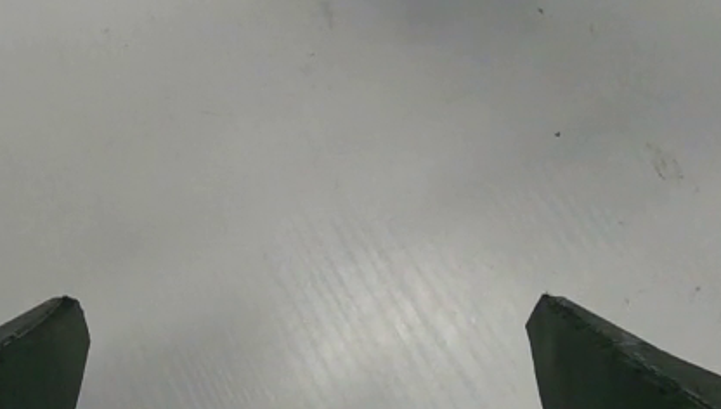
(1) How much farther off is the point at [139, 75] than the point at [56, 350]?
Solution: 13.7 cm
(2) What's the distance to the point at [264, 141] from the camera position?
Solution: 26.4 cm
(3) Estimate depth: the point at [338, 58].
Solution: 27.5 cm
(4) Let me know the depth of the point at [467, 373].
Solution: 25.3 cm
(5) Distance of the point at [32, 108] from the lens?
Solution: 25.7 cm
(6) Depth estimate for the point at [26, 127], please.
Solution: 25.5 cm
